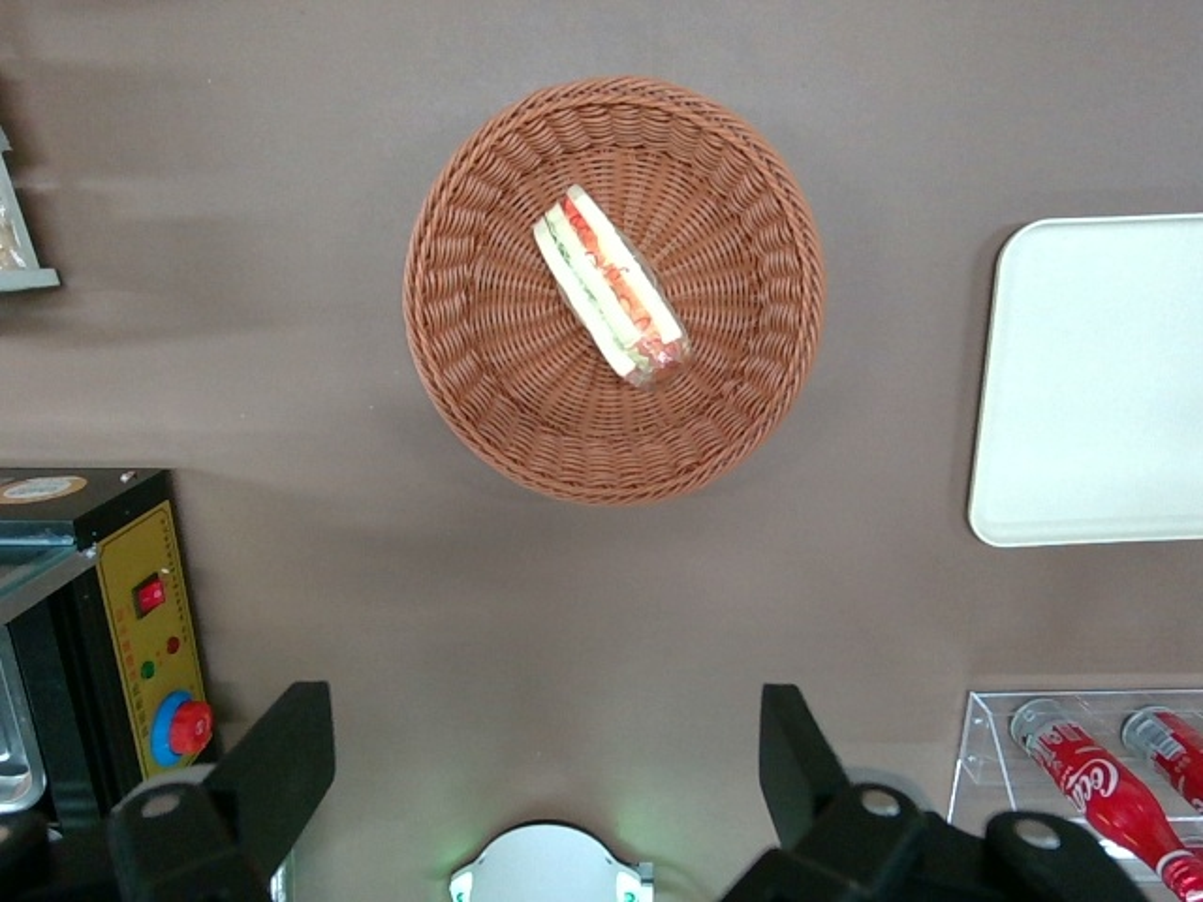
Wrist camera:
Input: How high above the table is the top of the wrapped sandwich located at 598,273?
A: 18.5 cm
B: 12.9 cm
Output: B
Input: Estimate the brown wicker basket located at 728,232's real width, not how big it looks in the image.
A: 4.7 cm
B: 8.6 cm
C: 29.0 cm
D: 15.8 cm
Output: C
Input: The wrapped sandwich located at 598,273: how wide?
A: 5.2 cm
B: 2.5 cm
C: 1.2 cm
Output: A
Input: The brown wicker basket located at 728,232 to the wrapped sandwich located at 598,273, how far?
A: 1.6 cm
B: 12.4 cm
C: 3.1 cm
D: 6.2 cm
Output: B
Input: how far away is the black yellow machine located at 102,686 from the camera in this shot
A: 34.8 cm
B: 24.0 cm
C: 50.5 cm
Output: C
